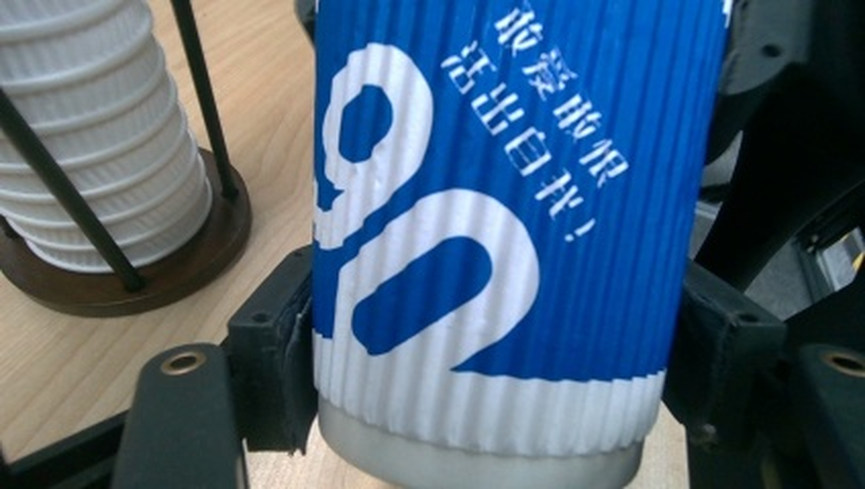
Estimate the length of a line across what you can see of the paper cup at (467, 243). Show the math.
Physical span ≈ 5.2 cm
Endpoints: (315, 243), (686, 243)
Span in the image = 686 - 315 = 371 px
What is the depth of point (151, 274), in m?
0.196
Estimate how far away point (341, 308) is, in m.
0.062
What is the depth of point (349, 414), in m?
0.063
